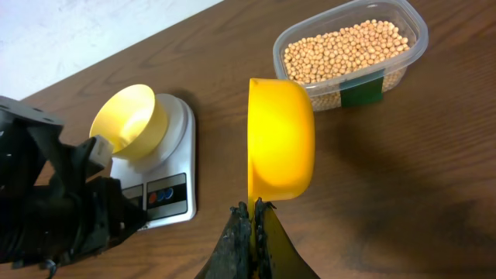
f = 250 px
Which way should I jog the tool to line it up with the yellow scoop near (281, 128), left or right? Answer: Right.
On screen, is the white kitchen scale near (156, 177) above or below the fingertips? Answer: Above.
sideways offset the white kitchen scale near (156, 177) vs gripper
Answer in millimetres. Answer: Left: 131 millimetres.
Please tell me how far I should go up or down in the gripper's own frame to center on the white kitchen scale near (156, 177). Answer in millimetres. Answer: Down: 132 millimetres.
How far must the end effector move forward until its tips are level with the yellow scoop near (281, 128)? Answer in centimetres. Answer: 2.4 centimetres.
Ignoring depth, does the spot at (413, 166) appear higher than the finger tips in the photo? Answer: Yes.
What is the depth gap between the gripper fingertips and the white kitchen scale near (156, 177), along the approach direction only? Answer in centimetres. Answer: 23.6 centimetres.
